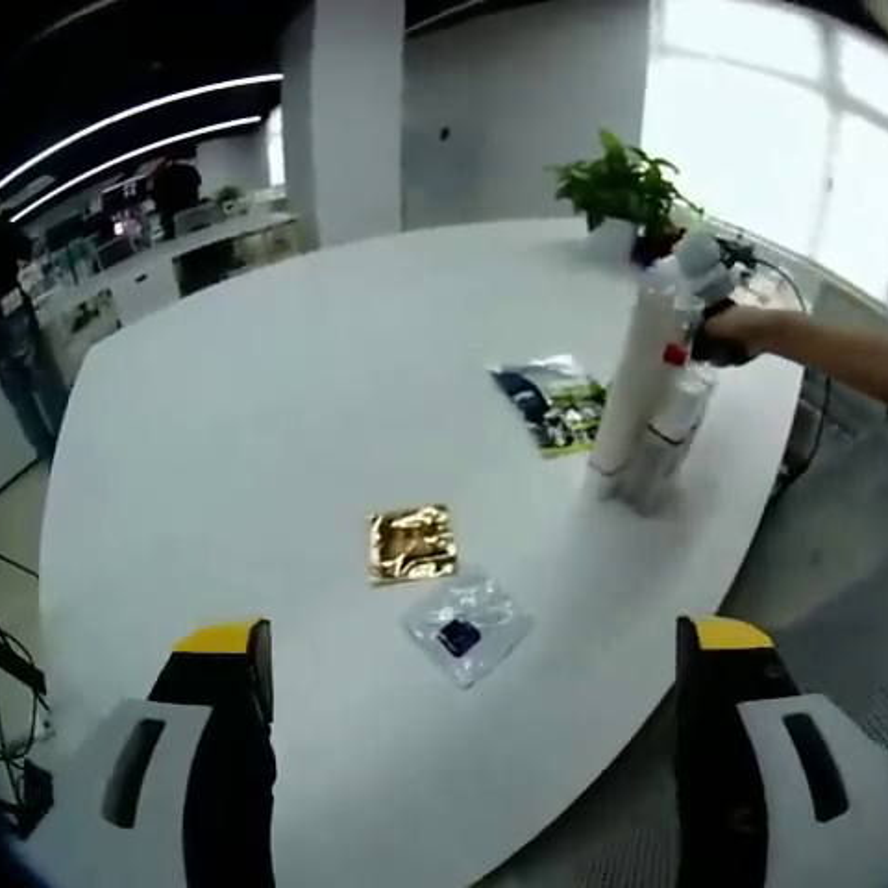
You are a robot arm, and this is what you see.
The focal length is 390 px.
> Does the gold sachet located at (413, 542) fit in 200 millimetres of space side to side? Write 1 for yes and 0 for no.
1
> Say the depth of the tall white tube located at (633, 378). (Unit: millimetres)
It's roughly 234 millimetres from the lens.
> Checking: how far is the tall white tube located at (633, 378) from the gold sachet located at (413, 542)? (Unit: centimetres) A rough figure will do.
Somewhere around 19 centimetres.
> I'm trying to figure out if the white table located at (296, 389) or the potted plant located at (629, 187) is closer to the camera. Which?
The white table, I think.
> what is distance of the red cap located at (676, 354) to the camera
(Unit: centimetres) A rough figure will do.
Maybe 25 centimetres.
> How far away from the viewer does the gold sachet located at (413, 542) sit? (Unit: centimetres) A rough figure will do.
About 28 centimetres.
